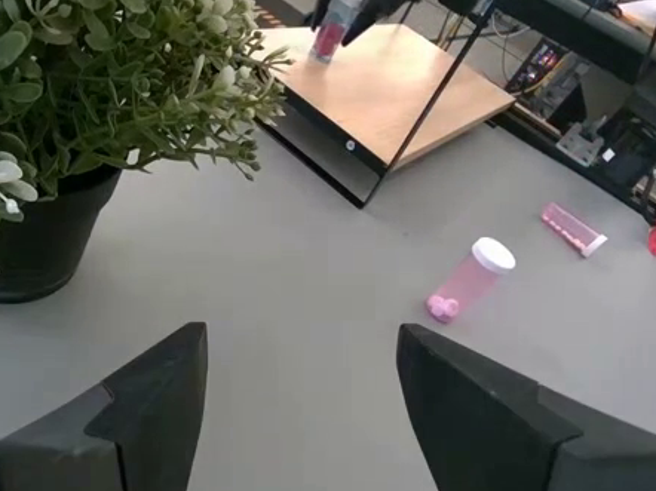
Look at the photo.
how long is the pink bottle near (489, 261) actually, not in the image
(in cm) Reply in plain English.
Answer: About 6.4 centimeters.
